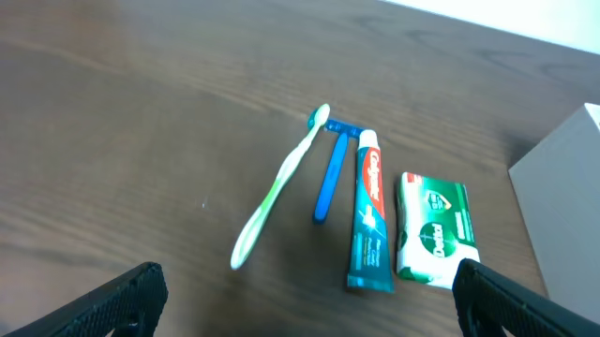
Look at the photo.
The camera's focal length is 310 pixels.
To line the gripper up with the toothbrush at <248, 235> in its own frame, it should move 1.5 inches left and 2.7 inches down.
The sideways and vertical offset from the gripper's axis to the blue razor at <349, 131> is 1.8 inches right and 1.1 inches down.
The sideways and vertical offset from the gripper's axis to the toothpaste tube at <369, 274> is 1.9 inches right and 3.6 inches down.
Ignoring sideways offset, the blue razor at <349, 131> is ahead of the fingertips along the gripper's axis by 8.6 inches.
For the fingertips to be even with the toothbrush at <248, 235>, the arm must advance 4.2 inches.
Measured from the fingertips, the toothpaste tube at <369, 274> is 5.5 inches away.
